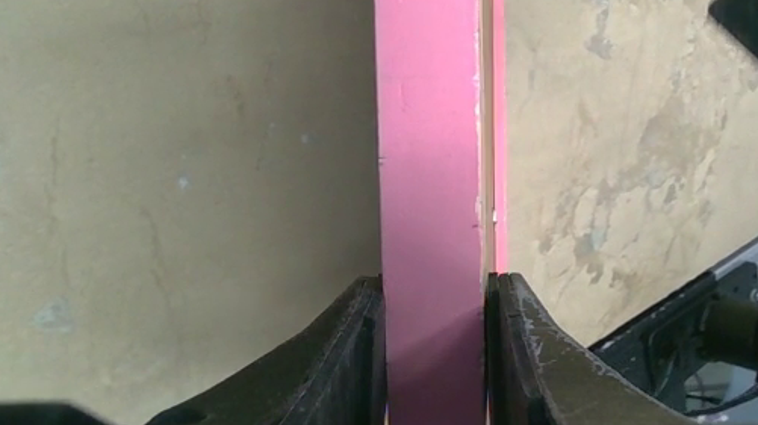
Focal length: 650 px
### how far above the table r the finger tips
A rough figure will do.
238 mm

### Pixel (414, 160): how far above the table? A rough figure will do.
256 mm

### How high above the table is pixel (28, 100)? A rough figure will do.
0 mm

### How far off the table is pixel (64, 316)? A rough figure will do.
0 mm

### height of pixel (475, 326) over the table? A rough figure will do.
260 mm

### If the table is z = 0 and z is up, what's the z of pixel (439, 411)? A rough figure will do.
254 mm

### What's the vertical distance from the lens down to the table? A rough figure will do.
355 mm

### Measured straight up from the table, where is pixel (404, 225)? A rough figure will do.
253 mm

